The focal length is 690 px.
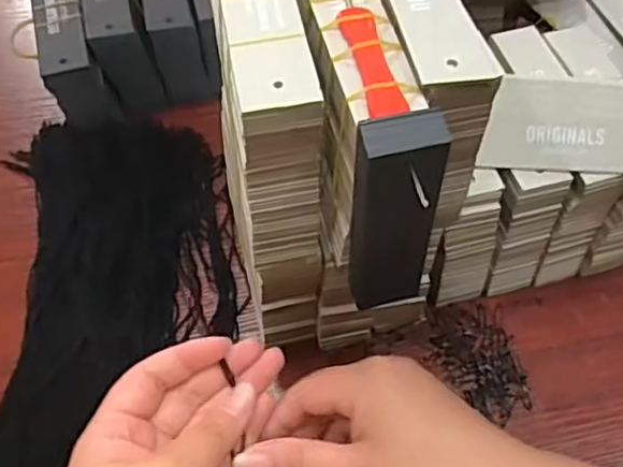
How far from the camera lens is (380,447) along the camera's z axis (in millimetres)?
297

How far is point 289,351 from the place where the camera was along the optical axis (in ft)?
1.443

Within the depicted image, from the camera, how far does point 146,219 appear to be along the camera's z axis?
0.461 m

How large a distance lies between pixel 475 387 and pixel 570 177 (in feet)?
0.463

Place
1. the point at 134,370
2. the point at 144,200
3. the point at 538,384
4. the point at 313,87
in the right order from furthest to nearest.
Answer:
1. the point at 144,200
2. the point at 538,384
3. the point at 134,370
4. the point at 313,87

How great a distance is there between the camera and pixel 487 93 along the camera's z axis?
0.284 meters

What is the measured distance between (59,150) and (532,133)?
0.319m

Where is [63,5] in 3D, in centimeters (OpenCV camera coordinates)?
(-17.3, -16.0, 49.3)

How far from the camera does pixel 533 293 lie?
457mm

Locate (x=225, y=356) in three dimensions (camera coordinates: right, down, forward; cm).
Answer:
(-4.2, 6.0, 34.5)

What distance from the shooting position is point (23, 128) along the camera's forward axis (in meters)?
0.556

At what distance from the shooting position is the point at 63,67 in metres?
0.471

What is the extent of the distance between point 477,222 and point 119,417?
21.2cm

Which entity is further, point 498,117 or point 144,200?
point 144,200

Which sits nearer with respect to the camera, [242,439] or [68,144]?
[242,439]

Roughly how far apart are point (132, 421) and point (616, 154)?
0.285 m

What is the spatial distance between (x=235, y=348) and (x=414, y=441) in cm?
9.9

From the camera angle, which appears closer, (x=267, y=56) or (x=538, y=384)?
(x=267, y=56)

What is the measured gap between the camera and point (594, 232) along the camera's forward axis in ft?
1.410

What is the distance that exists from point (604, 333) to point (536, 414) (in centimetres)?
7.3

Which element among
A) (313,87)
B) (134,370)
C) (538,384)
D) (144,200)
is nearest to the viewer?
(313,87)

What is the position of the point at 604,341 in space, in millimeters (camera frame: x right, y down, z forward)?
(189, 70, 438)

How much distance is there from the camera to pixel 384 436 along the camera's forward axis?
299 millimetres
